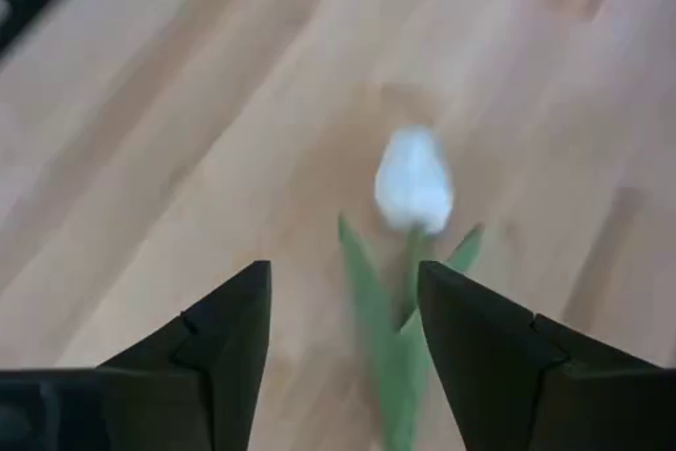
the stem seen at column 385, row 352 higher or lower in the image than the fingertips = Lower.
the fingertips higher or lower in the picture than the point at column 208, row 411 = Higher.
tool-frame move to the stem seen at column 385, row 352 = Right by 2 cm, then down by 7 cm, then forward by 5 cm.
